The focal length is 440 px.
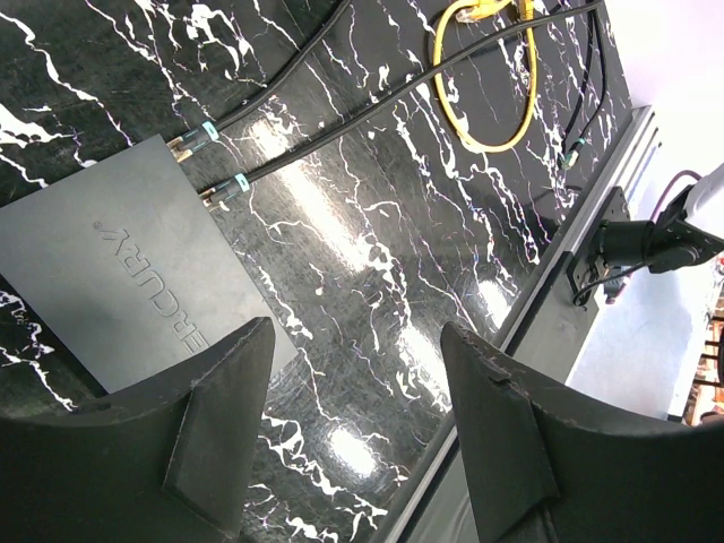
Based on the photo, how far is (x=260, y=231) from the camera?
0.304 metres

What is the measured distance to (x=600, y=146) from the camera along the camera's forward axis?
0.634 m

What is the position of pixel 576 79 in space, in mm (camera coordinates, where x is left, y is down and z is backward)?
(-283, -261, -582)

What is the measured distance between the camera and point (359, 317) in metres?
0.362

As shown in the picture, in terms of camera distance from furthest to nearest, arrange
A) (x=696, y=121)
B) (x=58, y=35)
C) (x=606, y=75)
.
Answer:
1. (x=696, y=121)
2. (x=606, y=75)
3. (x=58, y=35)

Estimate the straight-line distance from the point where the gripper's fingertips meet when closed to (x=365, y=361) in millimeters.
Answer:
225

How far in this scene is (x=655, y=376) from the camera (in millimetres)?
803

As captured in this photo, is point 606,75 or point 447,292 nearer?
point 447,292

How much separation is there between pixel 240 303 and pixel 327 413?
127mm

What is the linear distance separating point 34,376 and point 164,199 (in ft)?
0.372

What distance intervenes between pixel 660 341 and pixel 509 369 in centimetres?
88.9

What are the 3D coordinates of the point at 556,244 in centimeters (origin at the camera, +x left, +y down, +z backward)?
(-24.7, -3.9, -56.3)

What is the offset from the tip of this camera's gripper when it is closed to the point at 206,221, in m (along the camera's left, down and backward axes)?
(0.089, -0.051, -0.106)

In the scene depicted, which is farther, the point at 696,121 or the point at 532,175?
the point at 696,121

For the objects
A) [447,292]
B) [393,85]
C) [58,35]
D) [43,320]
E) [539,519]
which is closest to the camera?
[539,519]

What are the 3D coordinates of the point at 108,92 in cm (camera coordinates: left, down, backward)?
(14.3, -10.2, -24.4)

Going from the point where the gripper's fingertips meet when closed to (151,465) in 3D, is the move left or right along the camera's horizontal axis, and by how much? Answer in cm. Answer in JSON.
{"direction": "left", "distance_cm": 3.0}

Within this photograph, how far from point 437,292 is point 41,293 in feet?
1.013

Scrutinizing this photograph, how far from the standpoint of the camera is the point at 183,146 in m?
0.252

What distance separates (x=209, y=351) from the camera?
0.364 feet

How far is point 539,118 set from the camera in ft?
1.727

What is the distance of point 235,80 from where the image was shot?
28.9 cm

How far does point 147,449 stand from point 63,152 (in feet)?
0.751

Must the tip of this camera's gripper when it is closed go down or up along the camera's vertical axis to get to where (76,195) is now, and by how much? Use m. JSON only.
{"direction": "up", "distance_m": 0.059}

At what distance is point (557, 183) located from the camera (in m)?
0.559

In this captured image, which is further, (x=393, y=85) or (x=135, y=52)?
(x=393, y=85)

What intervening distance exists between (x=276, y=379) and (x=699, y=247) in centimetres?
50.5
